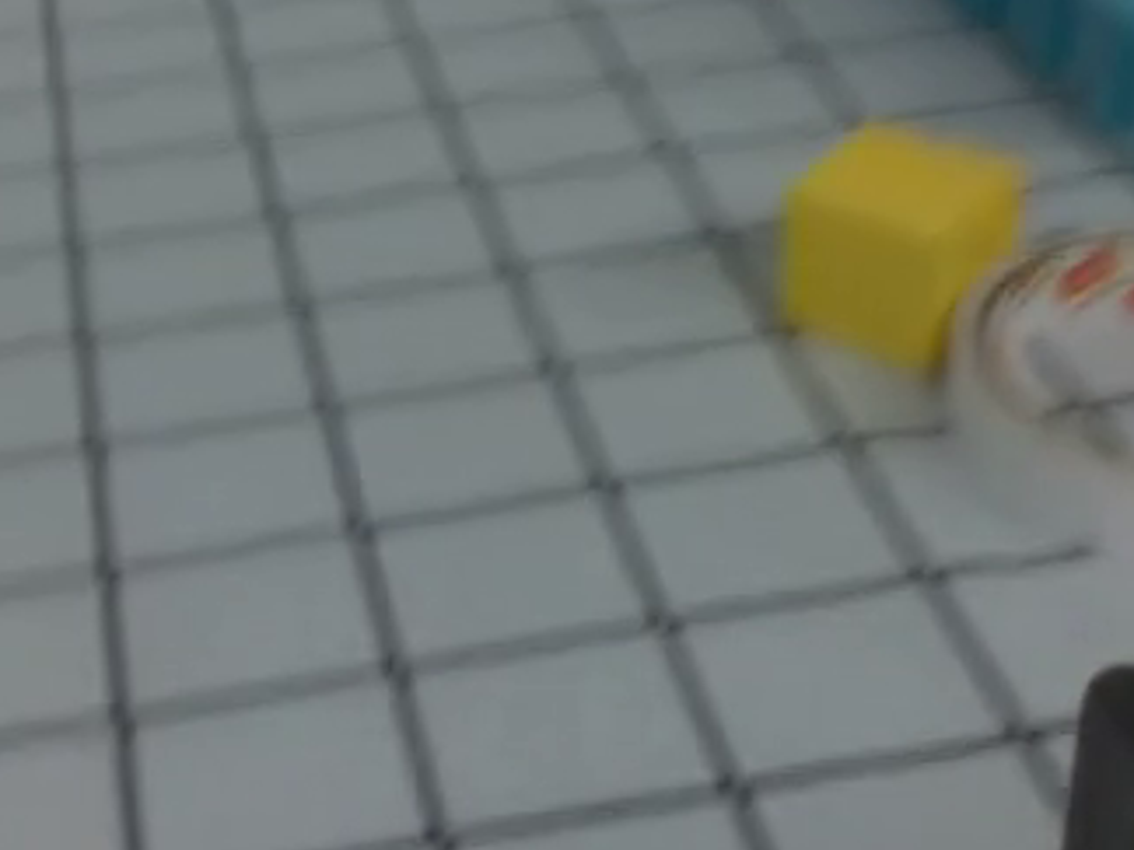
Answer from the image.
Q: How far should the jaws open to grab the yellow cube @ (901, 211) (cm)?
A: 4.0 cm.
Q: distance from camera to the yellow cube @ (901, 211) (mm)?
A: 410 mm.
